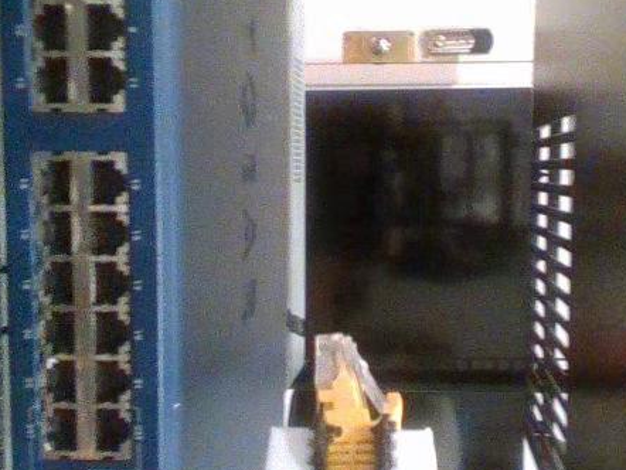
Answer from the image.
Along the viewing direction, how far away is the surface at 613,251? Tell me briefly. It's about 13.5 inches away.
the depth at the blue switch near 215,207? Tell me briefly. That's 11.8 inches.
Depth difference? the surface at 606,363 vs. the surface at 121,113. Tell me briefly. The gap is 4.5 inches.
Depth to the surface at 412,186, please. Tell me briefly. Approximately 59.9 inches.
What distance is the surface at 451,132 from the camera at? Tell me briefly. 64.9 inches, roughly.
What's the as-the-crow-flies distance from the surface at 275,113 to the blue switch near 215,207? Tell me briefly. My estimate is 4.9 inches.
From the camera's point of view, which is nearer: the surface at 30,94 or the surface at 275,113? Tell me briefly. The surface at 30,94, it seems.
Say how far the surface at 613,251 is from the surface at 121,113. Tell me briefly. Best guess: 8.0 inches.
